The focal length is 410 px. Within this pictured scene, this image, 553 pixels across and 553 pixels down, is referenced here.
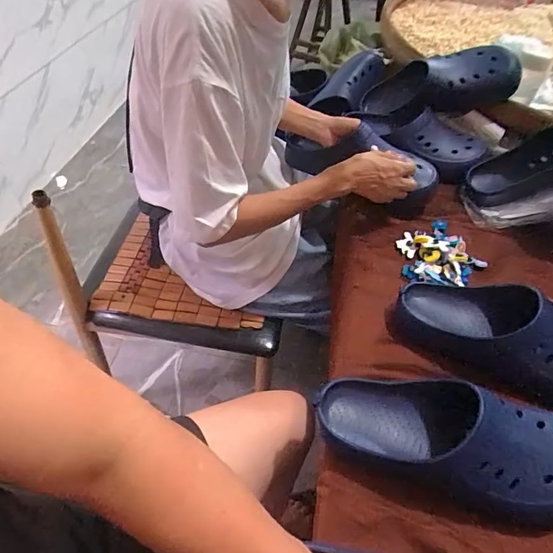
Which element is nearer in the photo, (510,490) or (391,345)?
(510,490)

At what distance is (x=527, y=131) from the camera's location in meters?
0.790

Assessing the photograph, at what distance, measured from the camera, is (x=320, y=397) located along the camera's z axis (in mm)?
470

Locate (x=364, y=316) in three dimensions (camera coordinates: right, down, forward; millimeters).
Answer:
(127, 57, 596)

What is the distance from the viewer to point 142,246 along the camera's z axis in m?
0.923

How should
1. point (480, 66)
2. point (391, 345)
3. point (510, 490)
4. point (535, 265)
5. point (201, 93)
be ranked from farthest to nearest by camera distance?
point (480, 66)
point (535, 265)
point (391, 345)
point (201, 93)
point (510, 490)

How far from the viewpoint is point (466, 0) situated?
1.353m

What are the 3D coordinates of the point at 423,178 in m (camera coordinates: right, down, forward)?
(0.250, -0.167, 0.702)

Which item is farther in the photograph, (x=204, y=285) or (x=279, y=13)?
(x=204, y=285)

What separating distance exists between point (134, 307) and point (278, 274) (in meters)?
0.292

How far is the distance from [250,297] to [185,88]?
402mm

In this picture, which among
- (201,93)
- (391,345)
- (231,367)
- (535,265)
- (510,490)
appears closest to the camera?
(510,490)

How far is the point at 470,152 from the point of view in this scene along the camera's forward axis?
31.51 inches

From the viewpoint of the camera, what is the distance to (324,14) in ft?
7.689

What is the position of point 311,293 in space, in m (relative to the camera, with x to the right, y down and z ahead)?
(0.068, 0.033, 0.791)

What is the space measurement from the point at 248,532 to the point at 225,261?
20.17 inches

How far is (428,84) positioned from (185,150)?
1.758 feet

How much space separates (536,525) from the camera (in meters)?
0.416

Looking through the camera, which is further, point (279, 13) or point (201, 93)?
point (279, 13)

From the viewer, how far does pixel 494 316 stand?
20.52 inches

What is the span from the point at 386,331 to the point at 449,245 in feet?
0.646

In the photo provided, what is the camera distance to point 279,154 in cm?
87.0
